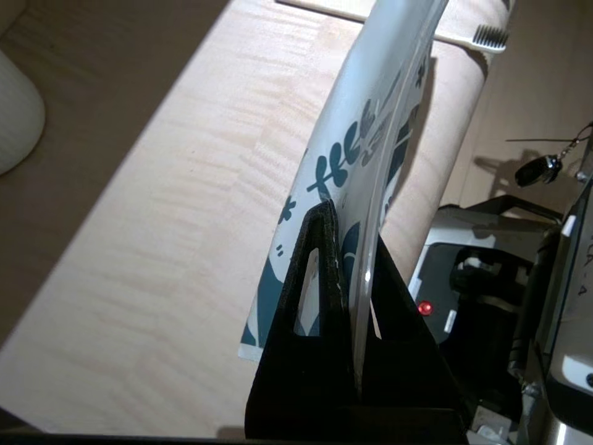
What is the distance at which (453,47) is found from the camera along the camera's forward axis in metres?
0.302

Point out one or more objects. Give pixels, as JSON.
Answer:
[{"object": "bag", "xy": [365, 123]}]

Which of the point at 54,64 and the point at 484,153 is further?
the point at 484,153

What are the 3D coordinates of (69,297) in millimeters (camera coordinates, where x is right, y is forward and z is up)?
(-140, 249, -46)

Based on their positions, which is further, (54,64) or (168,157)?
(54,64)

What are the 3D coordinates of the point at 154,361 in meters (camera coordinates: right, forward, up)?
(-0.083, 0.233, -0.081)

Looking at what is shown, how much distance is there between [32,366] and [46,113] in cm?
17.7

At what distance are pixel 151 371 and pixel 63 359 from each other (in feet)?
0.176

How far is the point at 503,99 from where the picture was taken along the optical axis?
115.1cm

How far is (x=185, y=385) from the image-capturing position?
0.750ft

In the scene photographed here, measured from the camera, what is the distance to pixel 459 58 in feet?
0.985

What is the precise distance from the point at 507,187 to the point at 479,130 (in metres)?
0.182

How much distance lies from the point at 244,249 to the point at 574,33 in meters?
1.445

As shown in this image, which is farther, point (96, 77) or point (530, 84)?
point (530, 84)

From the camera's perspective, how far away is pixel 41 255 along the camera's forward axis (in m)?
0.259

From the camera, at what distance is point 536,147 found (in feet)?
3.615

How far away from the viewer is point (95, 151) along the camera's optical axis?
28.3 cm

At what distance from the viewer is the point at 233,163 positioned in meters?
0.275
